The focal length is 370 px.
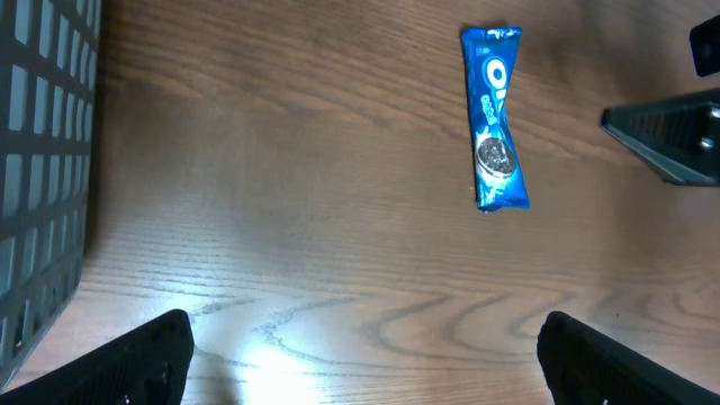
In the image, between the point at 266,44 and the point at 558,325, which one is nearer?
the point at 558,325

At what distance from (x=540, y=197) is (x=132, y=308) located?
456 mm

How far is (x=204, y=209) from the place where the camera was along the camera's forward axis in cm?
33.0

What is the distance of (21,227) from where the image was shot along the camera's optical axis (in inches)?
6.42

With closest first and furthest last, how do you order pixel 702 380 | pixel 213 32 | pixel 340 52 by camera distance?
1. pixel 213 32
2. pixel 340 52
3. pixel 702 380

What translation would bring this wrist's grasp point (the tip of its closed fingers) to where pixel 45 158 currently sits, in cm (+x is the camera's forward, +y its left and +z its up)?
(8.6, 15.8, 5.7)

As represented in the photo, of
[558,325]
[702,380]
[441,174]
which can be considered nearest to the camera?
[558,325]

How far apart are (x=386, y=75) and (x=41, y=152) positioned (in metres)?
0.288

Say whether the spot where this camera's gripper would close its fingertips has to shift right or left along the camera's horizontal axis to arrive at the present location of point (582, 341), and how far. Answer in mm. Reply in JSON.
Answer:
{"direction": "right", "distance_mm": 49}

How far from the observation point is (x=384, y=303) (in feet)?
1.307

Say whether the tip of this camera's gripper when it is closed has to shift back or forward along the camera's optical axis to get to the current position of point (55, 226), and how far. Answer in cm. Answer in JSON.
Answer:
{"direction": "forward", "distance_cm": 11.4}

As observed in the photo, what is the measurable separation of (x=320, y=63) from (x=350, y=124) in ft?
0.211

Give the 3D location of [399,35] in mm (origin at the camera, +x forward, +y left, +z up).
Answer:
(374, -38, 173)

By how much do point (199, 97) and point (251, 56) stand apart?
0.059 metres

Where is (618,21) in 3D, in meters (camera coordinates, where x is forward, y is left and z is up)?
(0.469, -0.332, 0.236)

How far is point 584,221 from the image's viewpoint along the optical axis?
0.482 meters

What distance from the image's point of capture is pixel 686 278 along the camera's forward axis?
0.563m

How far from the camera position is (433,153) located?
40.0cm

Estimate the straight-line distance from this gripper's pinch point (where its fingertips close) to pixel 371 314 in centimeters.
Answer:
31.2

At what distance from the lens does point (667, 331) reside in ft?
1.836

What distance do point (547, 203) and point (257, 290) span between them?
361 mm

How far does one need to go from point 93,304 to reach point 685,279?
77.5cm

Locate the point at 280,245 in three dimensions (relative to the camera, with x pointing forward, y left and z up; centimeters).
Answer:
(35.6, 8.0, -4.1)

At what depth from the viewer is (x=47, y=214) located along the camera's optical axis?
193 mm

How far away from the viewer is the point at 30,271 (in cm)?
17.9

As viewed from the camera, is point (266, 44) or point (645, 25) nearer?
point (266, 44)

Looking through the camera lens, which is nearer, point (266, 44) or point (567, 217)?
point (266, 44)
